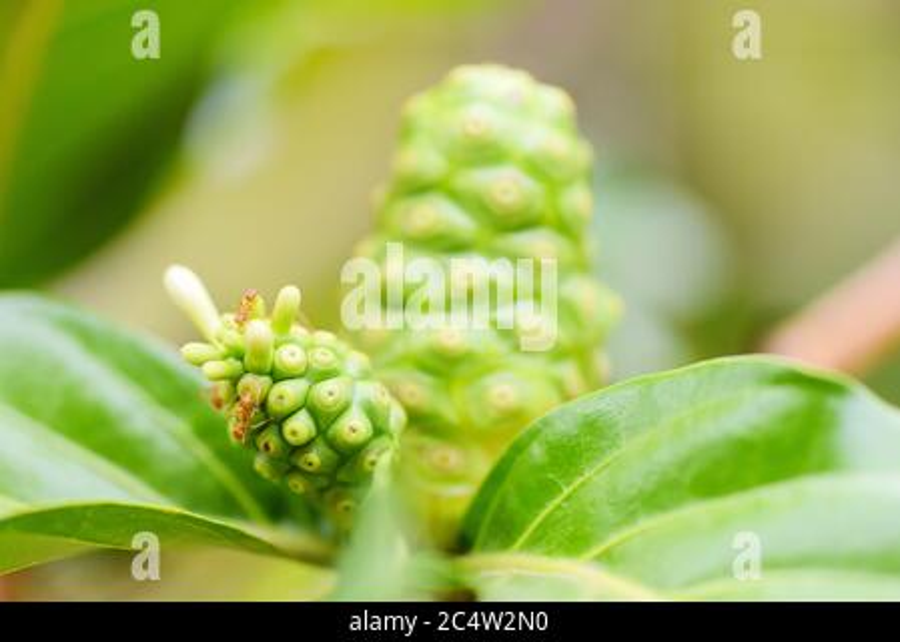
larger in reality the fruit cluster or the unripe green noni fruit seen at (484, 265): unripe green noni fruit
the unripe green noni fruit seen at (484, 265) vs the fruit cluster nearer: fruit cluster
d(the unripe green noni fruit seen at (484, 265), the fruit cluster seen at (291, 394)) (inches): 2.1
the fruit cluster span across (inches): 0.7
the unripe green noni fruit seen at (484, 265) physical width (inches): 1.4
